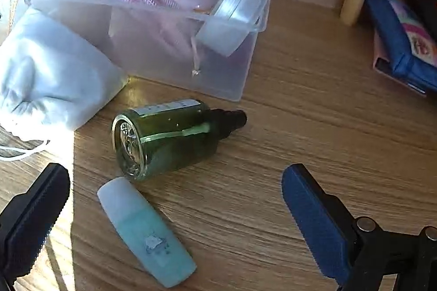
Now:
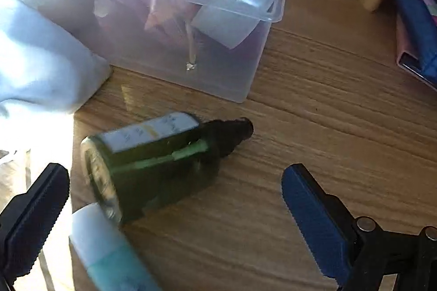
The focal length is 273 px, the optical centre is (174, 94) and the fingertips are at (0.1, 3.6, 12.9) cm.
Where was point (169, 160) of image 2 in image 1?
[180, 135]
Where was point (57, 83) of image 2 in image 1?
[85, 85]
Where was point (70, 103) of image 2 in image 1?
[96, 102]
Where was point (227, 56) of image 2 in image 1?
[224, 64]
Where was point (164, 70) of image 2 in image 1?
[173, 77]
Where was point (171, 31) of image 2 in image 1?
[179, 44]
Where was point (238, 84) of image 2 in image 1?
[233, 86]
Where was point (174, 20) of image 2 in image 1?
[181, 34]
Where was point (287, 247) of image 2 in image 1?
[282, 210]
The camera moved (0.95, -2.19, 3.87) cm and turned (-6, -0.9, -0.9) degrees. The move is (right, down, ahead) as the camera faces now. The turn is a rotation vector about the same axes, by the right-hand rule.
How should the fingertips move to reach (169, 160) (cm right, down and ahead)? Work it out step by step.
In image 1: (180, 135)
Lens distortion: small
Without the rotation = (180, 135) rotated by (6, 0.9, 0.9) degrees = (184, 106)
Parallax in y = 106 − 160 = -54 px
Pixels from centre = 106 − 94 = 12 px
Depth = (focal length × move down − pixels from centre × move ahead) / parallax = (273 × (-2.19) − 12 × 3.87) / (-54) = (-597.87 − 46.44) / (-54) = -644.31 / (-54) = 11.9 cm
Right of the camera = (x − centre x) × depth / focal length = (169 − 174) × 11.9 / 273 = -0.2 cm
Down from the camera = (y − centre y) × depth / focal length = (160 − 94) × 11.9 / 273 = 2.9 cm
Offset = (right, down, depth) − fingertips = (-0.2, 2.9, 11.9) − (0.1, 3.6, 12.9) = (-0.3, -0.7, -1.0) cm
Would closing now pinch that exact spot? yes
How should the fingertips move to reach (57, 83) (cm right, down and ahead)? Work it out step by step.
In image 1: (85, 85)
Lens distortion: too large to triangulate
Estimated depth ≈ 15.8 cm
Right of the camera ≈ -7.2 cm
Down from the camera ≈ -0.7 cm
Offset = (right, down, depth) − fingertips = (-7.2, -0.7, 15.8) − (0.1, 3.6, 12.9) = (-7.3, -4.3, 2.9) cm
Would closing now pinch that exact spot? no
